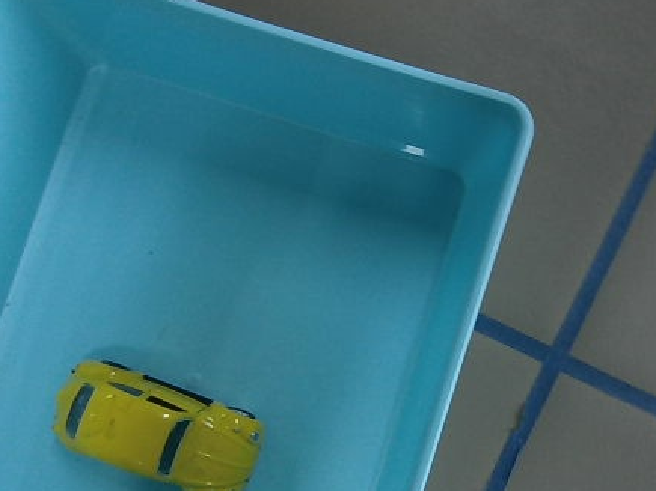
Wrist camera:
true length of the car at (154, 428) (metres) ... 0.105
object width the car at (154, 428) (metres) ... 0.049
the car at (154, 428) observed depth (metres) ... 0.340
